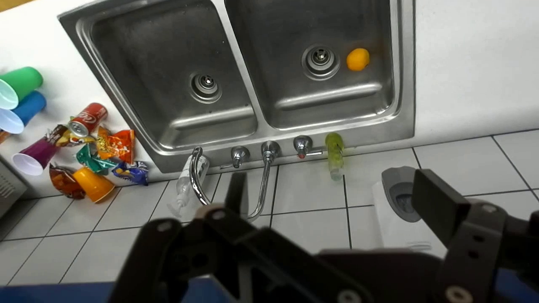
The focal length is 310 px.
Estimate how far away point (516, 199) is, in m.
0.687
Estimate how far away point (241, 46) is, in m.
0.780
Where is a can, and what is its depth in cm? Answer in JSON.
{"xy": [83, 124], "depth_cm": 85.0}
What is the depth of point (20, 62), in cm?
86.5
